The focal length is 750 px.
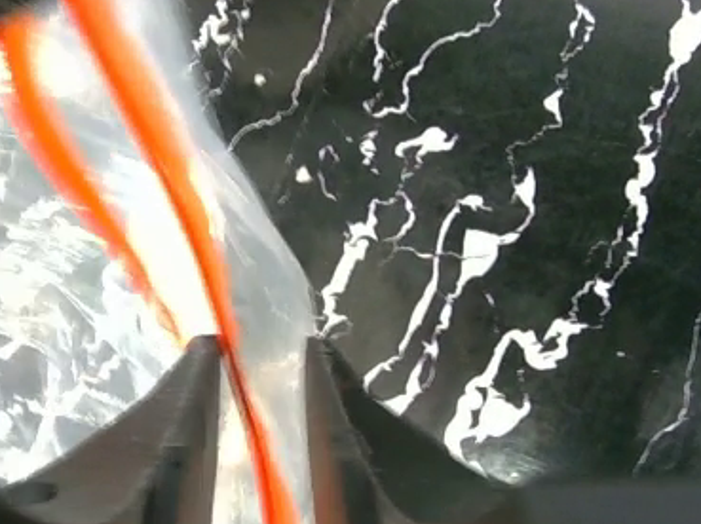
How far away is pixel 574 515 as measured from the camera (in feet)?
0.139

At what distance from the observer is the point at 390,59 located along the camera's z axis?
309mm

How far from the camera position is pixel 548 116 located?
0.950 feet

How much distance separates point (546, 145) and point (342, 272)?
92mm

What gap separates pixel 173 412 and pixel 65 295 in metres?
0.257

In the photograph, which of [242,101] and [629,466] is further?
[242,101]

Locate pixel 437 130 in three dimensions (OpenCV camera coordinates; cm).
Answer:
(3.4, -5.2, 30.1)

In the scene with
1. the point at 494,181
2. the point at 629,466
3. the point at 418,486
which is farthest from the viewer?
the point at 494,181

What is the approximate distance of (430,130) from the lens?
302mm

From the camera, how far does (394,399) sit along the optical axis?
0.357 ft

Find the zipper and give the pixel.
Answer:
[139,78]

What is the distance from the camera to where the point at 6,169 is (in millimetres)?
361

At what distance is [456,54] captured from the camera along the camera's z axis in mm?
301

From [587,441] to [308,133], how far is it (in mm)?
162

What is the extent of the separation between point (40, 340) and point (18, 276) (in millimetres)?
35

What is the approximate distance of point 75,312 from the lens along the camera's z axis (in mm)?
343

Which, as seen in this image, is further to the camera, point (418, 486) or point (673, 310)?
point (673, 310)

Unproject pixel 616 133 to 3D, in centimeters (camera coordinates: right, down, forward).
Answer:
(9.6, -4.7, 28.2)
